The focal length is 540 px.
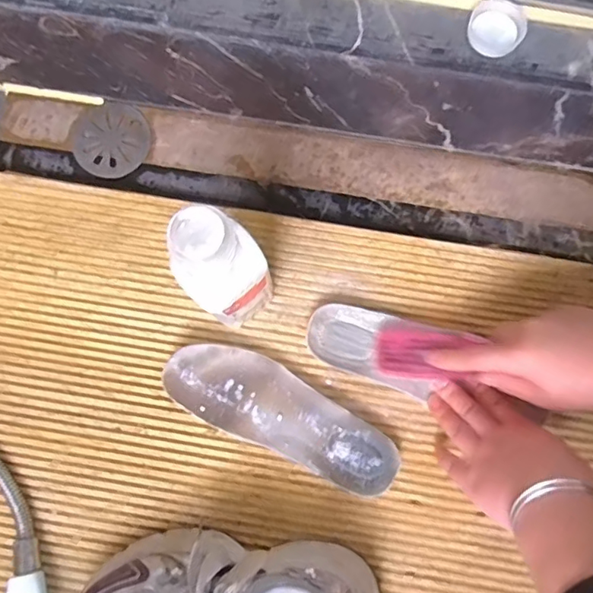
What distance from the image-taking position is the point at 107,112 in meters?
0.550

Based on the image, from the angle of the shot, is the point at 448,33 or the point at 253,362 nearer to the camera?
the point at 448,33

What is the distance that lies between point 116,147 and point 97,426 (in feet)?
0.901

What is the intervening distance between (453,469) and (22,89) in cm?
54.9

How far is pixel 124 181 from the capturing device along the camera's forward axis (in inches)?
21.30

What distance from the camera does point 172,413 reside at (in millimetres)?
497

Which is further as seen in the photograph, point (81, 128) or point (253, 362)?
point (81, 128)

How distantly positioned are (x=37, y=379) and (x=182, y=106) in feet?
0.973

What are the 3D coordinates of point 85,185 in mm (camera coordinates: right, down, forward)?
(-204, -107, 523)

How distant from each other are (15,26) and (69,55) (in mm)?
46

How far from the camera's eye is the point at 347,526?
0.483m

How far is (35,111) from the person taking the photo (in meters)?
0.549

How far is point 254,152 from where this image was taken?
1.786 feet

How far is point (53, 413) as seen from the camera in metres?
0.495

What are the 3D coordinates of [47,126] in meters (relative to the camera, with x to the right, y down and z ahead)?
(-0.252, -0.172, 0.548)

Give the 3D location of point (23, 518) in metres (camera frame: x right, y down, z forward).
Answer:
(-0.240, 0.195, 0.476)

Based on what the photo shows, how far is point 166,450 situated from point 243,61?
1.131 ft

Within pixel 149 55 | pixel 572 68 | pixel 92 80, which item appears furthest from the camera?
pixel 92 80

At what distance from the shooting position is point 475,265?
517mm

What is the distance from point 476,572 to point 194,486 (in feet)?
0.853

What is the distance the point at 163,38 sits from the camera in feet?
1.407

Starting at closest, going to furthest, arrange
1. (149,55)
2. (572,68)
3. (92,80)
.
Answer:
(572,68) < (149,55) < (92,80)
